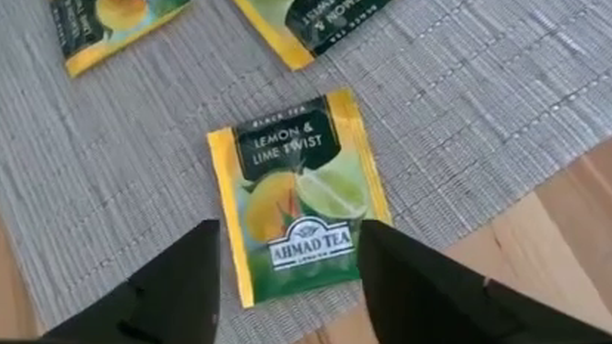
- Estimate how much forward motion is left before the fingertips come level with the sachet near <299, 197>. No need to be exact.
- 78 mm in the pointing direction.
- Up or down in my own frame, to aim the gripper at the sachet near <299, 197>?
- Shift down.
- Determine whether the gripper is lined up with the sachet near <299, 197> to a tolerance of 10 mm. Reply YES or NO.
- NO
